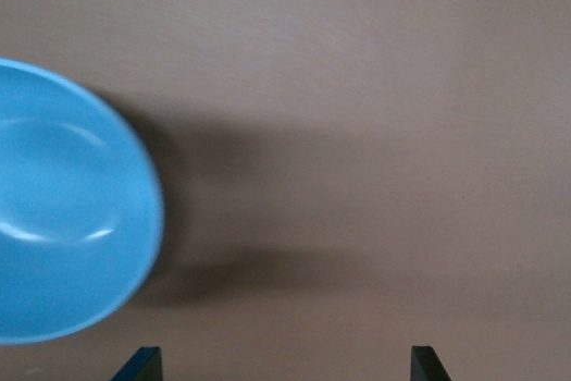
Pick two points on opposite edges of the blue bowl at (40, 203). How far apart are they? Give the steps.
Physical size ≈ 12.1 cm
Edge pixels: (63, 78), (63, 335)
Size in pixels = 335 - 78 = 257 px
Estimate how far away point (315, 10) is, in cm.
23.7
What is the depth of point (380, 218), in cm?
27.8
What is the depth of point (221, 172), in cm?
25.0
